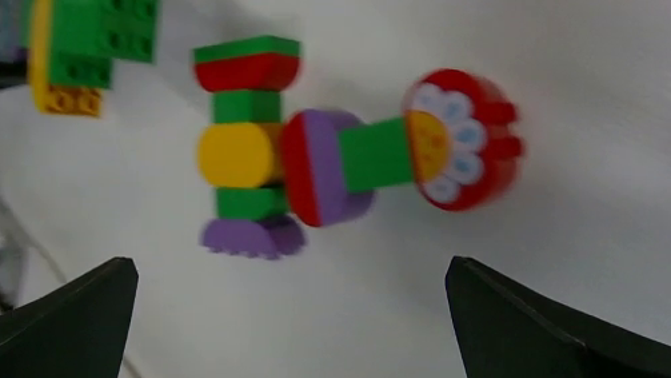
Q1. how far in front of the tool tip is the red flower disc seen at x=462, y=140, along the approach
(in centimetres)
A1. Roughly 8.4 cm.

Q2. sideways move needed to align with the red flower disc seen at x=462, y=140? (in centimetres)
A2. Right 7.3 cm.

